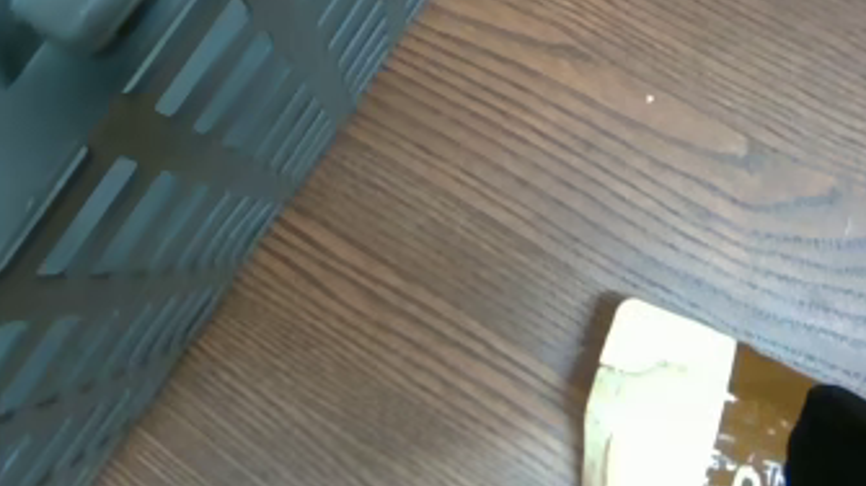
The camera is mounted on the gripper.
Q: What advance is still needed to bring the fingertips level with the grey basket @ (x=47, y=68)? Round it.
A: 4 cm
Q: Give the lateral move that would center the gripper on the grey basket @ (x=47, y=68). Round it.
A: left: 5 cm
